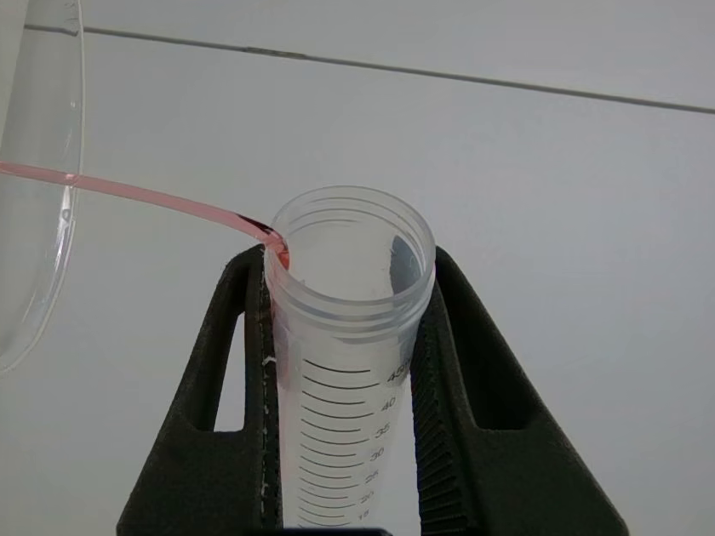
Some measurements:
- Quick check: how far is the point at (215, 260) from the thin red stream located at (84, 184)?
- around 0.099 m
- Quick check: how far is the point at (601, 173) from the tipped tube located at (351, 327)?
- around 0.375 m
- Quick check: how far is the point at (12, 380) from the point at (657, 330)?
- around 0.441 m
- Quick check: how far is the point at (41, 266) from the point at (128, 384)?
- around 0.092 m
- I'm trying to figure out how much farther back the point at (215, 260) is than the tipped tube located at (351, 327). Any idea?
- around 0.216 m
